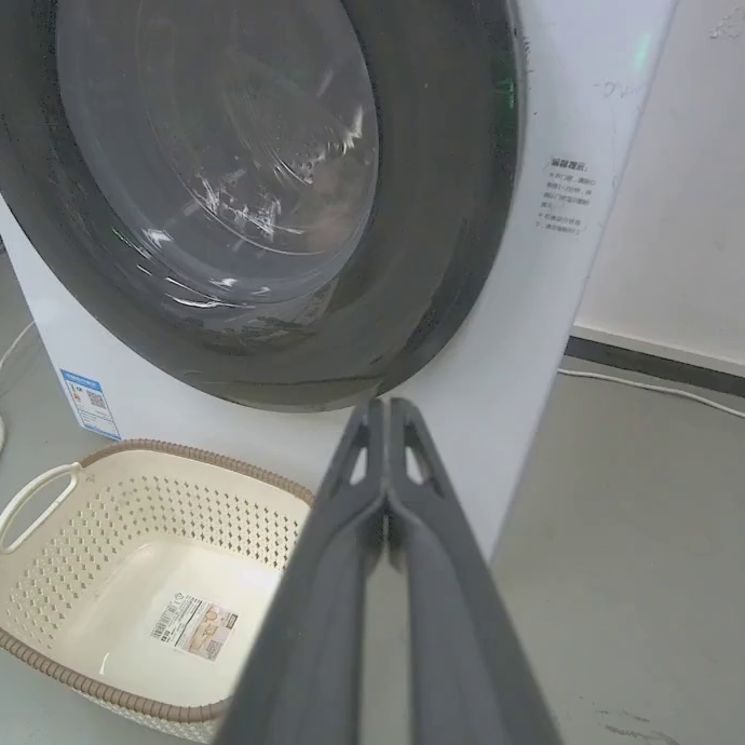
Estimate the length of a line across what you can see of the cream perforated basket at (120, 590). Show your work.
Physical size ≈ 25.6 cm
Edge pixels: (78, 692), (182, 446)
Size in the image = sqrt((182 - 78)^2 + (692 - 446)^2) = 267 px
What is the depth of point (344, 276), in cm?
40.8
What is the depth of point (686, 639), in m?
0.60
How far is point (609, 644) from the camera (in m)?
0.59
